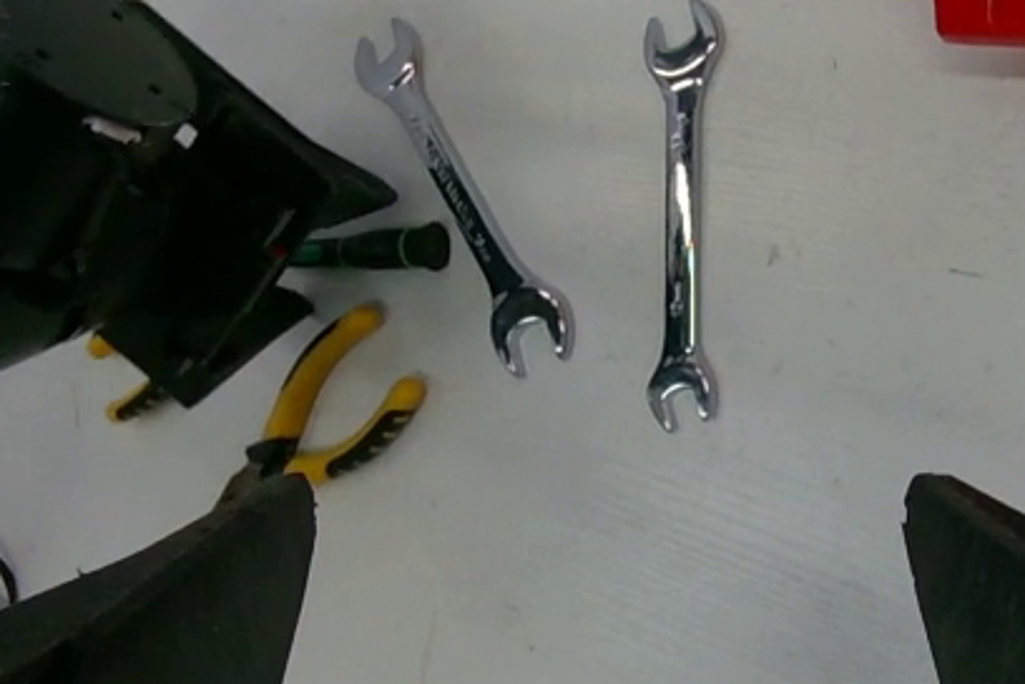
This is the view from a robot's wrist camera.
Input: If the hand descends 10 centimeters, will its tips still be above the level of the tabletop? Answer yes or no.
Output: Yes.
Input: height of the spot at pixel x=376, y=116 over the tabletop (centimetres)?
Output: Its height is 0.0 centimeters.
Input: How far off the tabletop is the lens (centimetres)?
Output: It's 31.0 centimeters up.
